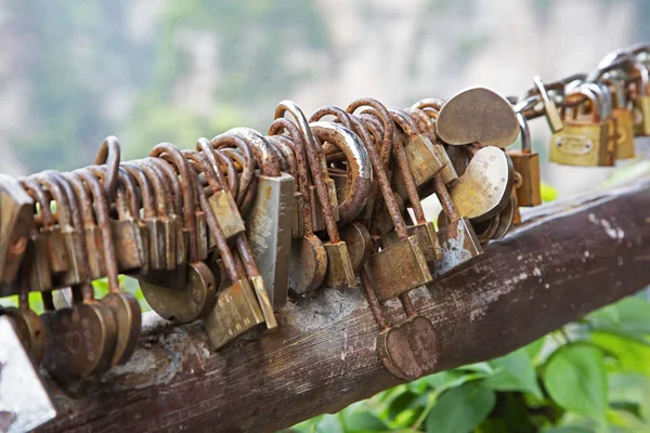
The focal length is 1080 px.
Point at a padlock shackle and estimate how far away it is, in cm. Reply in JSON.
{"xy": [313, 163], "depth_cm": 53.8}
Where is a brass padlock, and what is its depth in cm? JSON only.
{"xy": [116, 294], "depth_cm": 46.0}
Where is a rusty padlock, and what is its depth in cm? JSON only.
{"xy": [335, 241], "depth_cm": 53.9}
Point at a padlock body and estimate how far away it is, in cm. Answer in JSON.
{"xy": [272, 233], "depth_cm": 50.5}
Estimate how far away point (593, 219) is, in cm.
75.3
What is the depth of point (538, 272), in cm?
67.7
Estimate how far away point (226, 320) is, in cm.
49.7
